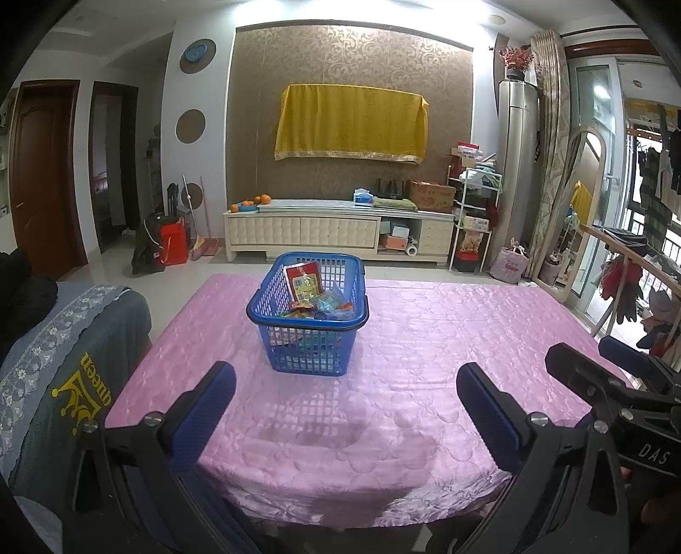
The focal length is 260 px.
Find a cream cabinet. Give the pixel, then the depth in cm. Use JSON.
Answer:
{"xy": [336, 232], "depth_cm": 181.0}

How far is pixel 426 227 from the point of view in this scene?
1822 mm

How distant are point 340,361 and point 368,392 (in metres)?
0.069

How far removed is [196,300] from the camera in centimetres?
58.8

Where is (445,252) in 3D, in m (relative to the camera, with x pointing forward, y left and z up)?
(1.928, -0.792, 0.261)

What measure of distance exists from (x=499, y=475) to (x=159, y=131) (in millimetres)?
3865

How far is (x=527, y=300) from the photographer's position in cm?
69.5

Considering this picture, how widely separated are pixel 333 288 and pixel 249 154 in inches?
72.11

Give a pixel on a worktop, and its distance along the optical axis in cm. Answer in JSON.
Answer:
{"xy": [425, 341], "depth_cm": 51.6}

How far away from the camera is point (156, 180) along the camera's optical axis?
2.477m

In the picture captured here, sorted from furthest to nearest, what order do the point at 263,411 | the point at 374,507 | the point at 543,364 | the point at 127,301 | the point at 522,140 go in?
the point at 522,140 → the point at 127,301 → the point at 543,364 → the point at 263,411 → the point at 374,507

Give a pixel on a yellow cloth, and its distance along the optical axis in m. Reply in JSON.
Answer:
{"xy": [351, 124], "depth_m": 1.694}

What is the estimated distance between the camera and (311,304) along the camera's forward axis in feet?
1.787

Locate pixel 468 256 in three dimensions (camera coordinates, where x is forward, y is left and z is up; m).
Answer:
(1.876, -0.972, 0.228)

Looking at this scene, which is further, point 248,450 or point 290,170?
point 290,170

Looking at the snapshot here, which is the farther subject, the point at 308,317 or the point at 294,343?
the point at 308,317

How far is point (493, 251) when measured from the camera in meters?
1.861

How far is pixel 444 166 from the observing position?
1922 mm

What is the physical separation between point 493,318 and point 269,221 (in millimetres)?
1556

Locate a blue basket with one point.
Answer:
[307,313]

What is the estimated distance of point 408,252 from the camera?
190.5cm
